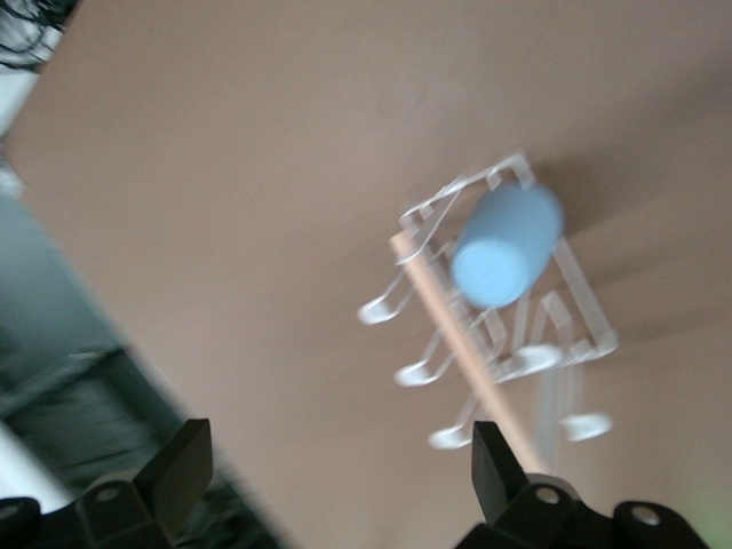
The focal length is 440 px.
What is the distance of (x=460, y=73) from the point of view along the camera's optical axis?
1.329 ft

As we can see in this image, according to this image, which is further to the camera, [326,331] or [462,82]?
[326,331]

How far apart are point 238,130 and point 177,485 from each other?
18.56 inches

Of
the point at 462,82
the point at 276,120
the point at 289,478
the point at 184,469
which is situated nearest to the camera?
the point at 184,469

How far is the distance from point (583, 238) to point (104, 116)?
0.612 metres

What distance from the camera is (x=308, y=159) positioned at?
1.650ft

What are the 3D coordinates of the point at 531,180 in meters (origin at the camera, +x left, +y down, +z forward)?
(-0.154, -0.095, 0.422)

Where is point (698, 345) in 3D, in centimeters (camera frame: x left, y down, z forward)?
(-32.3, 6.5, 43.2)

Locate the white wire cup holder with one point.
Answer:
[577, 300]

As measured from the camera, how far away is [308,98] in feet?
1.545

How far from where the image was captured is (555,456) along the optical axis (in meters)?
0.556

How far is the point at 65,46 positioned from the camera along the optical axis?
1.843ft

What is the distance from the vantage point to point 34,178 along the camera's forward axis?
69.8 cm

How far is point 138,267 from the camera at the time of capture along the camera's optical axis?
69.7cm

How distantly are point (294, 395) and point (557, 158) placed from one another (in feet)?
1.647

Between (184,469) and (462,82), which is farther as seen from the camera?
(462,82)

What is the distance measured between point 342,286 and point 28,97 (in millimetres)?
528

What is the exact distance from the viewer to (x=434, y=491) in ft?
2.205
